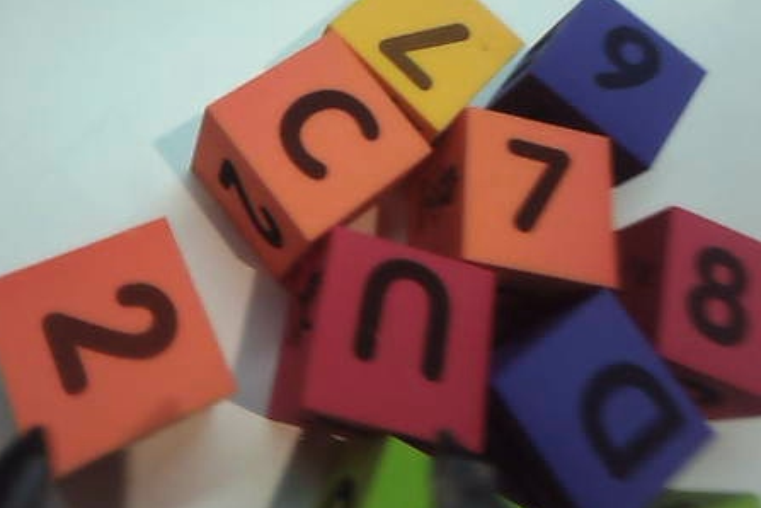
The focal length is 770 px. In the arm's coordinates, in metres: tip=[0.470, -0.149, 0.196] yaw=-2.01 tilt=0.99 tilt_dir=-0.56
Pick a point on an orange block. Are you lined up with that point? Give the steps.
Orange block: at (101, 333)
Where the gripper would land if lowered vertically: (181, 505)
Gap right in the image ≈ -0.027 m
Gap up in the image ≈ 0.036 m
Image right, in the arm's axes = (cos(yaw), sin(yaw)) = (cos(-2.01), sin(-2.01)) = (-0.425, -0.905)
Image up, in the arm's axes = (-sin(yaw), cos(yaw)) = (0.905, -0.425)
Move = gap right × image right + gap up × image up = -0.027 × (-0.425, -0.905) + 0.036 × (0.905, -0.425) = (0.044, 0.009) m
Goal = tip + move = (0.470, -0.149) + (0.044, 0.009) = (0.514, -0.140) m
Distance to move = √(0.044² + 0.009²) = 0.045 m
Lined up (within 0.02 m)? 0.045 ≥ 0.02, so no
